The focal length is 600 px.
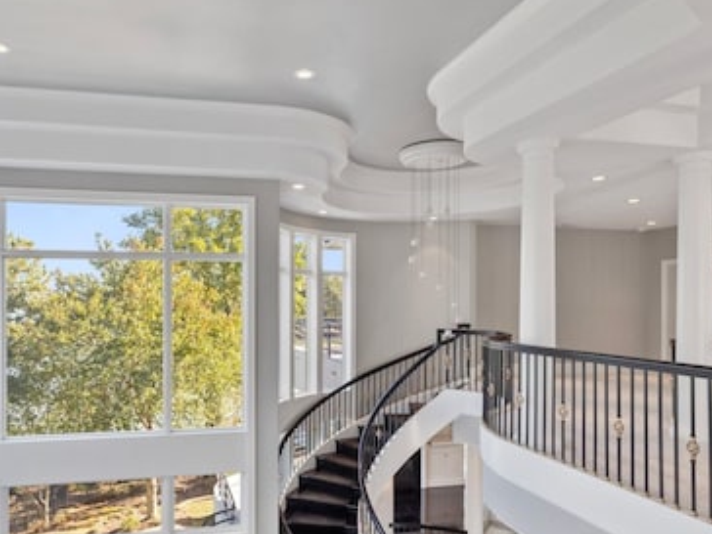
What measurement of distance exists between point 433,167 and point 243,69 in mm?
3480

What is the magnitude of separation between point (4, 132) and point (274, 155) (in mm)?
2446

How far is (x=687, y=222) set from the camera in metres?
5.90

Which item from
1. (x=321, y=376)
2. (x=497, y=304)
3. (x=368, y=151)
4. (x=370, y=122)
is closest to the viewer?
(x=370, y=122)

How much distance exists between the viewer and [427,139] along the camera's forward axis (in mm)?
7081

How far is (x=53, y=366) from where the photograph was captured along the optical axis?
5447 millimetres

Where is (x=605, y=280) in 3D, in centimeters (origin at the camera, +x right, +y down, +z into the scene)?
(445, 28, 1183)

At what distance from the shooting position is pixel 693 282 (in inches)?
230

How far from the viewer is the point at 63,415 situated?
5407 mm

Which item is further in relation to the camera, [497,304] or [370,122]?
[497,304]

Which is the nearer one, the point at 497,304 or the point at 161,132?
the point at 161,132

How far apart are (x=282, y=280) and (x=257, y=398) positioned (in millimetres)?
2790

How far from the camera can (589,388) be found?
28.7 feet

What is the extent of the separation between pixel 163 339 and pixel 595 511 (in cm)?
399

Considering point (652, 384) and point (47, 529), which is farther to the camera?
point (652, 384)

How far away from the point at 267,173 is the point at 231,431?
2.59 metres

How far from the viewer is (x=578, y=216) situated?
9.88 metres

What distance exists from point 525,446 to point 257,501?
2.67 meters

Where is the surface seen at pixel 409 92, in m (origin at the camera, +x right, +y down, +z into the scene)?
(0.44, -1.54, 5.59)

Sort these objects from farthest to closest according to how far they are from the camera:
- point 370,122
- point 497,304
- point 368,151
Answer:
point 497,304 > point 368,151 > point 370,122

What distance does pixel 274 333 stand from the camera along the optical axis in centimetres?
613

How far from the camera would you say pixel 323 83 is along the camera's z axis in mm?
5199

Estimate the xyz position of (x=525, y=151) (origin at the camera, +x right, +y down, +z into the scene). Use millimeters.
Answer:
(1330, -923, 5212)
